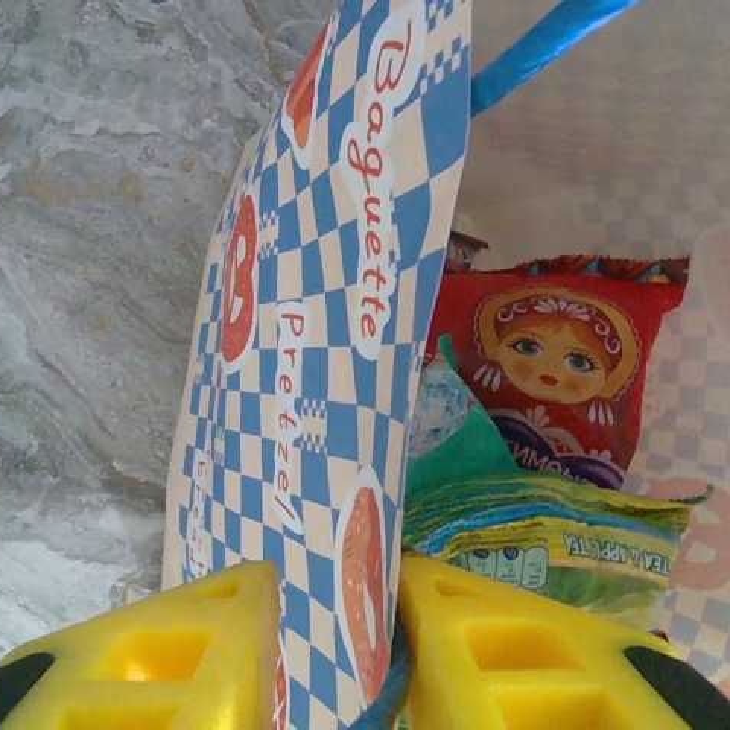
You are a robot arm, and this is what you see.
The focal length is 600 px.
The gripper backs away from the green-yellow packet at (546,533) by moving to the left.
To line up with the gripper, the red doll-face packet at (546,365) should be shifted sideways, as seen in the image, to the left.
Vertical direction in the photo, the green-yellow packet at (546,533) to the red doll-face packet at (546,365): up.
